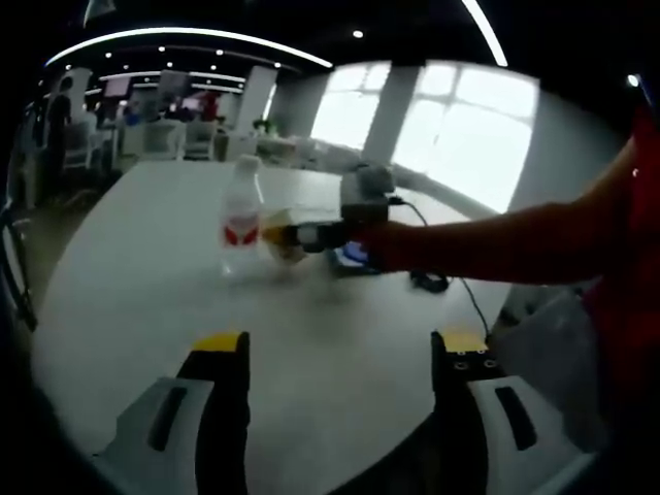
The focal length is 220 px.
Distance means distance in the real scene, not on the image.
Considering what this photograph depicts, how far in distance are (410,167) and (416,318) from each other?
276.8 centimetres

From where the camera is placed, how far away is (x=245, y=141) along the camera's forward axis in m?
2.711

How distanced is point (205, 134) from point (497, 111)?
143.26 inches

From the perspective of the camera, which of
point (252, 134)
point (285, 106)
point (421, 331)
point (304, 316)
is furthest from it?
point (285, 106)

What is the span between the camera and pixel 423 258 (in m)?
0.264

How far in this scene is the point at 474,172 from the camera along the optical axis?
2.068 metres

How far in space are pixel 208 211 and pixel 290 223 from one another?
0.287 m

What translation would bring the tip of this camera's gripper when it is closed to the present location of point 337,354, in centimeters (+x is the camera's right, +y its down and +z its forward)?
(0.1, 8.4, 11.6)

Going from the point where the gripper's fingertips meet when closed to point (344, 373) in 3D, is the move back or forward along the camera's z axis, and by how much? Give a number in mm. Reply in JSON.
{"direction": "forward", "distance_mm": 92}

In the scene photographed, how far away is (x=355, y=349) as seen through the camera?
254mm

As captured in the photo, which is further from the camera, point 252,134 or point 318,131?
point 318,131

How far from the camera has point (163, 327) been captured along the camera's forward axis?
0.178 m

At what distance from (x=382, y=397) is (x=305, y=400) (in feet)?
0.278

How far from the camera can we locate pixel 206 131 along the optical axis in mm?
2239

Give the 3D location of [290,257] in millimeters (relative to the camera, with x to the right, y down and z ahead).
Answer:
(-75, 23, 332)

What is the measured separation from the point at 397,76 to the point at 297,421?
3.830 meters

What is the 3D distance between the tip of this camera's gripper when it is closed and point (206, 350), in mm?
74

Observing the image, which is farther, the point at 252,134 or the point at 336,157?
the point at 252,134

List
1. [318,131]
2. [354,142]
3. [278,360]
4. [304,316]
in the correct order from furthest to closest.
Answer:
[318,131], [354,142], [304,316], [278,360]

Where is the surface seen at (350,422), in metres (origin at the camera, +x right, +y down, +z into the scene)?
(0.011, 0.176, 0.161)

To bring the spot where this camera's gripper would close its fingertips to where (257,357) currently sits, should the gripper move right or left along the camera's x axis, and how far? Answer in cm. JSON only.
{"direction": "left", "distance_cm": 8.6}

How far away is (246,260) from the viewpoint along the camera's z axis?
292 mm

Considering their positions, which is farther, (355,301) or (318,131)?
(318,131)

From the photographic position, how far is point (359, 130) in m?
3.361

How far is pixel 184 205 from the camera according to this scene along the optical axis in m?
0.441

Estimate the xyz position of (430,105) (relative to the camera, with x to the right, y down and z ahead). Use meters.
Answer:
(1.232, -1.840, 2.349)

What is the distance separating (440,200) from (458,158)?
0.578 metres
